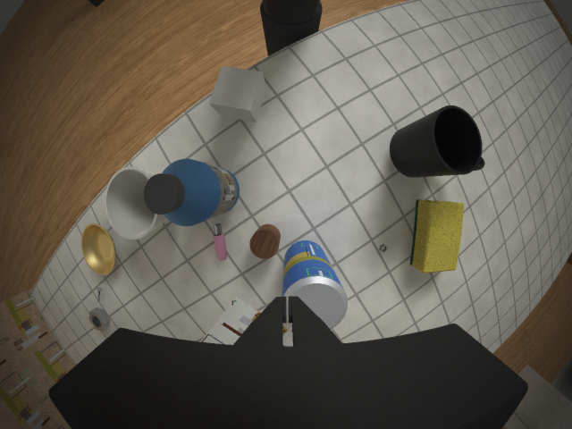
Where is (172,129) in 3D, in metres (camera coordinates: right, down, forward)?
(-0.156, -0.118, 0.287)

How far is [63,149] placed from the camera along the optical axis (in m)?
0.957

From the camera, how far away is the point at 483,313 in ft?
1.027

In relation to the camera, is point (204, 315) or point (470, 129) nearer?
point (470, 129)

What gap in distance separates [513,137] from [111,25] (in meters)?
1.956

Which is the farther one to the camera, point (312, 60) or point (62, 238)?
point (62, 238)

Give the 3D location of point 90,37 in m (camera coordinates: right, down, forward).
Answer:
(-1.306, -1.186, 0.869)

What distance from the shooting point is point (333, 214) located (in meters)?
0.297

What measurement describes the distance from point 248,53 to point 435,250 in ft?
3.533

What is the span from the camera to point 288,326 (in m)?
0.316

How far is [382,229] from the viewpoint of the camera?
29.8cm

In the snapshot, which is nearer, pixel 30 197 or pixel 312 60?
pixel 312 60

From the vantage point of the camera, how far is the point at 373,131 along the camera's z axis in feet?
0.933

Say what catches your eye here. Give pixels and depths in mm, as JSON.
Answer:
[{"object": "cup", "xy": [130, 204], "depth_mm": 264}, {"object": "plug", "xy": [220, 243], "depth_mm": 289}, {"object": "bottle", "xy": [191, 192], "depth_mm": 176}, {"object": "mug", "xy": [450, 141], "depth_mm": 233}, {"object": "block", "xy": [239, 93], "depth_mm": 235}, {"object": "cylinder", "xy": [265, 241], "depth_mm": 255}]

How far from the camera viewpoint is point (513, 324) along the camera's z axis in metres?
0.318

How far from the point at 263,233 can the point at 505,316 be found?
0.532 meters

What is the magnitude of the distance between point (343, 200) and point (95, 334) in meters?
0.538

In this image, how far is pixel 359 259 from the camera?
303mm
